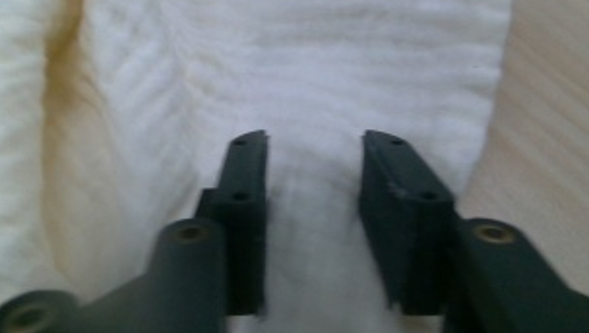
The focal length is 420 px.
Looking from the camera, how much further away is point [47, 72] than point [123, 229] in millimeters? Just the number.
33
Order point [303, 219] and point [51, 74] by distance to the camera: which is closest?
point [303, 219]
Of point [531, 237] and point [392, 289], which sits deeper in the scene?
point [531, 237]
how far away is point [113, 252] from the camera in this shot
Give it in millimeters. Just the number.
103
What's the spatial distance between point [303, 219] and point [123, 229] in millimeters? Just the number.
45
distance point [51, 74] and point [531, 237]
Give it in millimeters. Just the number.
152
